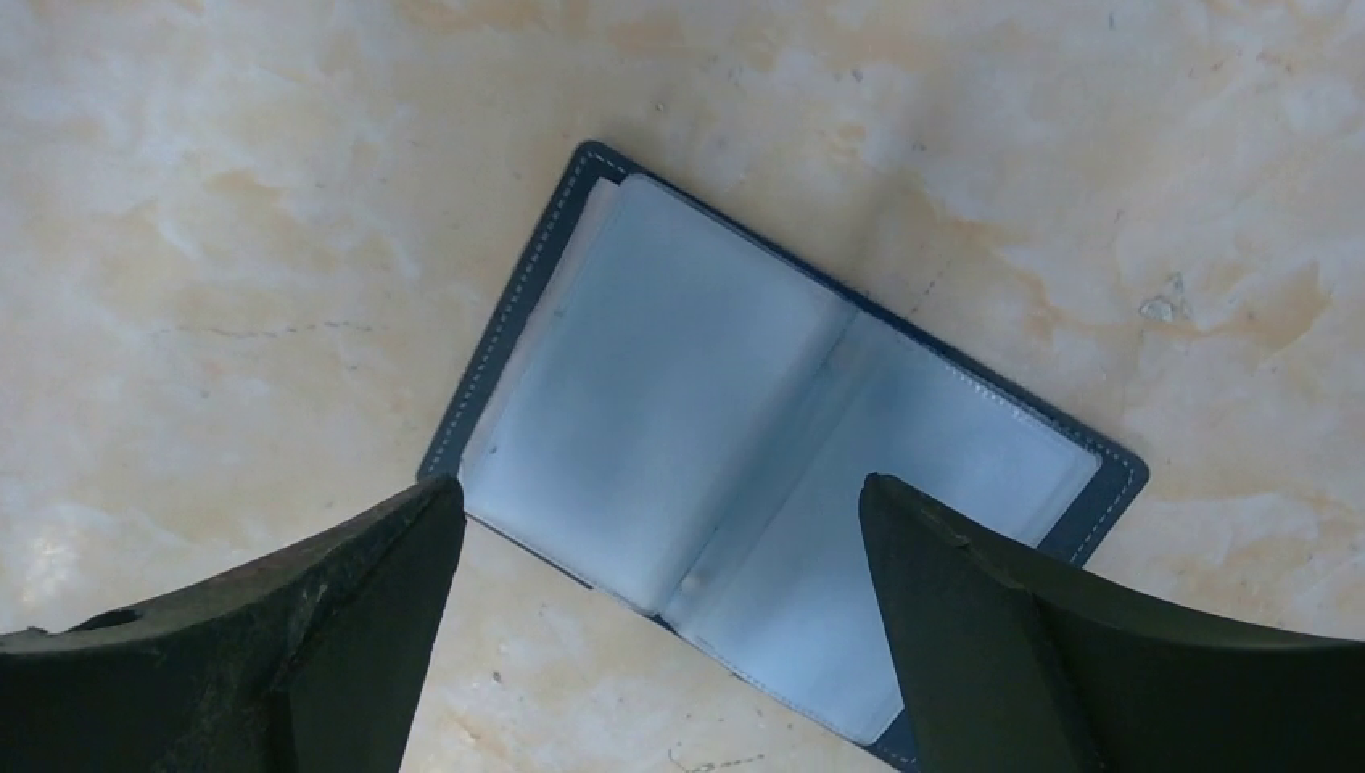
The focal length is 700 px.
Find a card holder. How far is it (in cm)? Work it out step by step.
Pixel: (694, 385)
Edges: (674, 632), (869, 302)
Size in pixels = sqrt((869 - 674)^2 + (632 - 302)^2) = 383 px
True size ≈ 9.8 cm
Distance from the camera = focal length * true size / size in pixels = 700 * 9.8 / 383 = 17.9 cm
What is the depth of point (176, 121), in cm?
18.5
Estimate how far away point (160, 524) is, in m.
0.211
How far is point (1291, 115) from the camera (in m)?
0.151
